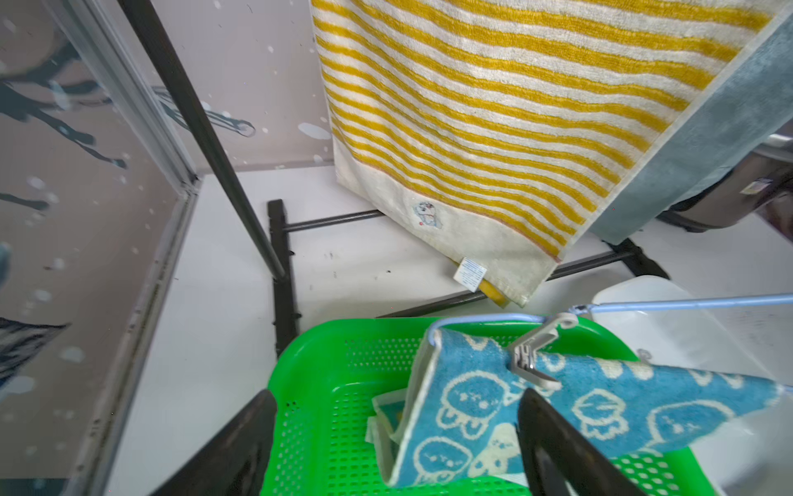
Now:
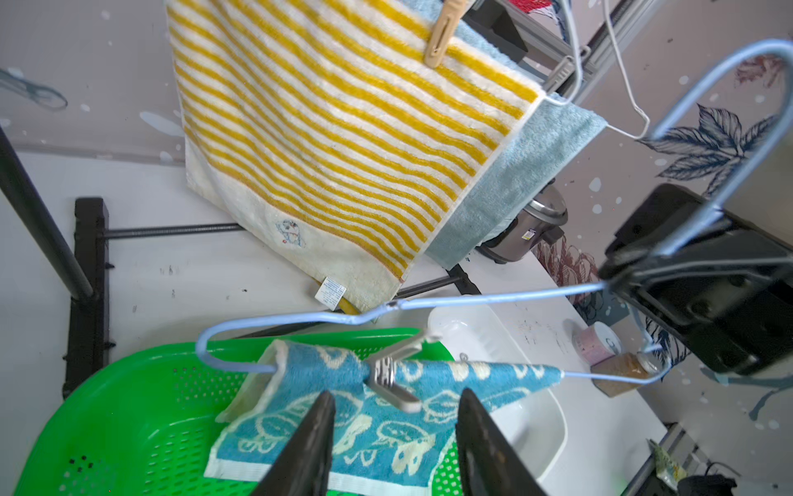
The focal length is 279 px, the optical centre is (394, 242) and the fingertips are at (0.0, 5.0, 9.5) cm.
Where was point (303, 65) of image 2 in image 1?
[439, 28]
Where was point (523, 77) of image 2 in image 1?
out of view
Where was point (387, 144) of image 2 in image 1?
[542, 94]
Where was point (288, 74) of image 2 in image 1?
[422, 45]
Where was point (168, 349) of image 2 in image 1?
[340, 323]
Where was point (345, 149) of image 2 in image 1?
[488, 113]
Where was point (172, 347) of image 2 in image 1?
[343, 322]
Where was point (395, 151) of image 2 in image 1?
[553, 101]
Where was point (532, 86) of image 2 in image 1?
out of view
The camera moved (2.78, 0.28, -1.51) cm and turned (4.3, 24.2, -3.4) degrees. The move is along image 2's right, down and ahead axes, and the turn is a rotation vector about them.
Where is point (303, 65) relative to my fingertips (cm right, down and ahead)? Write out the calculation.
Match in image 1: (439, 28)
Lens distortion: small
Without the rotation = (439, 28) rotated by (-4.3, -24.2, 3.4) degrees = (332, 57)
Parallax in x = 332 − 303 = 29 px
Pixels from centre = 332 − 394 = -62 px
Depth = (focal length × move right − pixels from centre × move ahead) / parallax = (279 × 2.78 − (-62) × (-1.51)) / 29 = (775.62 − 93.62) / 29 = 682 / 29 = 23.5 cm
Right of the camera ≈ -7.7 cm
Down from the camera ≈ -14.0 cm
Offset = (right, down, depth) − fingertips = (-7.7, -14.0, 23.5) − (0.0, 5.0, 9.5) = (-7.7, -19.0, 14.0) cm
Between the fingers? no
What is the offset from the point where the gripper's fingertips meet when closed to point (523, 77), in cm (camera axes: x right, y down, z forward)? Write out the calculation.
Match in image 1: out of view, so can't triangulate
Depth ≈ 22.4 cm
Right of the camera ≈ 10.3 cm
Down from the camera ≈ -12.4 cm
Offset = (right, down, depth) − fingertips = (10.3, -12.4, 22.4) − (0.0, 5.0, 9.5) = (10.3, -17.4, 12.9) cm
Between the fingers? no
